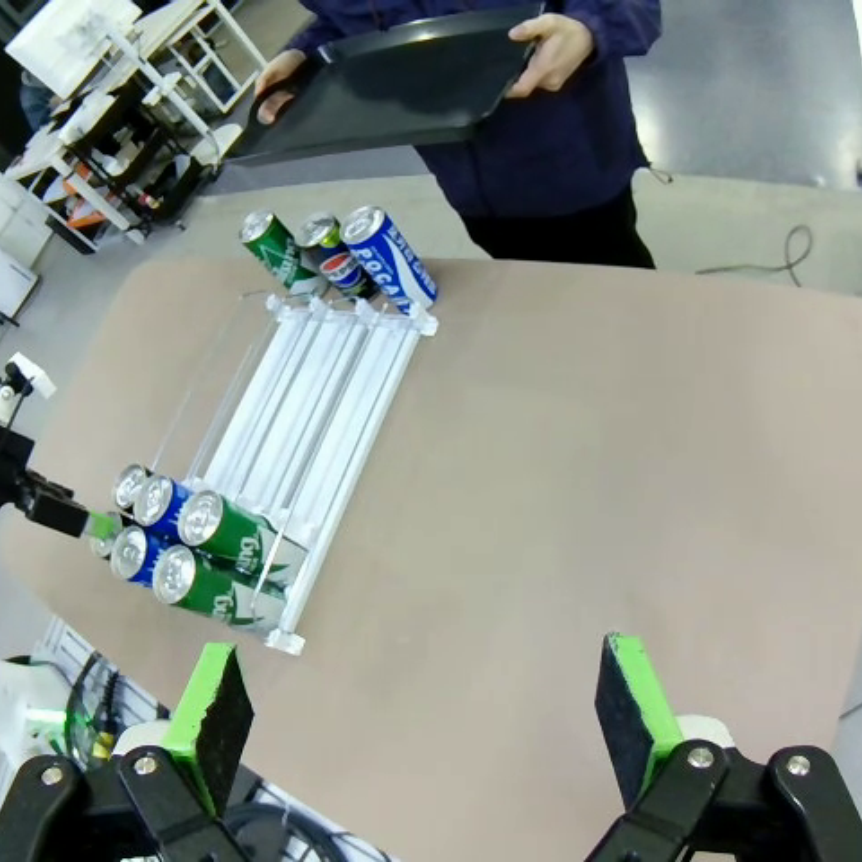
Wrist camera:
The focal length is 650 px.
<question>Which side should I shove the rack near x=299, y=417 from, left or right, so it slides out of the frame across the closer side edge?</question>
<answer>right</answer>
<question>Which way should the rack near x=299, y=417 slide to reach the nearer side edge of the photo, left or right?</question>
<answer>left</answer>
